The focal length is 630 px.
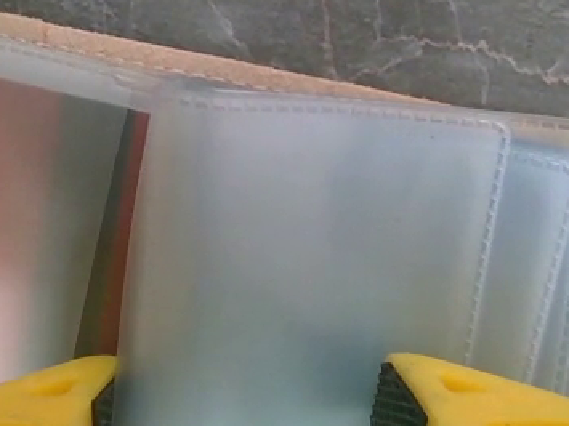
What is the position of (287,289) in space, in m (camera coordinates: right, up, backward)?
(0.000, -0.011, -0.090)

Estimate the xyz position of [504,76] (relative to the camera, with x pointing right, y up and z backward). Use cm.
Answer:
(3.1, 1.9, -8.8)

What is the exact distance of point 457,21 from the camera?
0.283ft

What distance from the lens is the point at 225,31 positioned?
0.09 meters

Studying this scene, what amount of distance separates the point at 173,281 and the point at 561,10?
66 mm

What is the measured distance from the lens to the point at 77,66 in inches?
3.49

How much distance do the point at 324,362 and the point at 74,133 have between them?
0.05 metres

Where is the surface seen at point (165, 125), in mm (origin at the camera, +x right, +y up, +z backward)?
(-17, 12, -87)

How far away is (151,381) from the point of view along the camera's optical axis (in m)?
0.09

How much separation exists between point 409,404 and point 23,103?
2.65 inches

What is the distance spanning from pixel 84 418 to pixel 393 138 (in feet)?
0.17

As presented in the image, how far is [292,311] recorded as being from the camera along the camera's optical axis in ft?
0.30

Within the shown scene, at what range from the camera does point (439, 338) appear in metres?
0.09

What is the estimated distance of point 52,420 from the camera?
71mm

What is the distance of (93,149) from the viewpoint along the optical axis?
90 millimetres

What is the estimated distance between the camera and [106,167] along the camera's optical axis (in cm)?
9.0

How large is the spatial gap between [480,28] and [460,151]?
0.69 inches

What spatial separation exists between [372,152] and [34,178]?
0.05 meters
